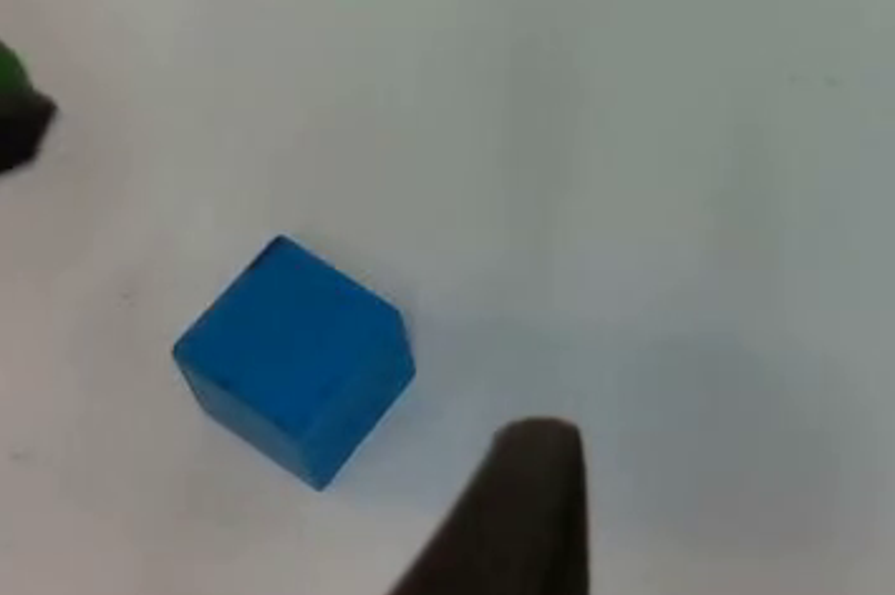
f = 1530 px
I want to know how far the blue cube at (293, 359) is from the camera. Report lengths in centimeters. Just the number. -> 46.7
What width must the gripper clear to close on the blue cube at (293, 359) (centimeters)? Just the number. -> 6.6
